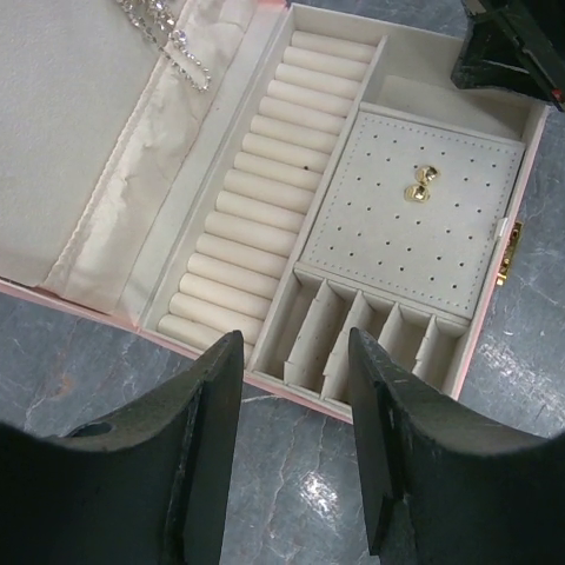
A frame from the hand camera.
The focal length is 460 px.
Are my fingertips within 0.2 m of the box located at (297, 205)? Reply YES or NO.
YES

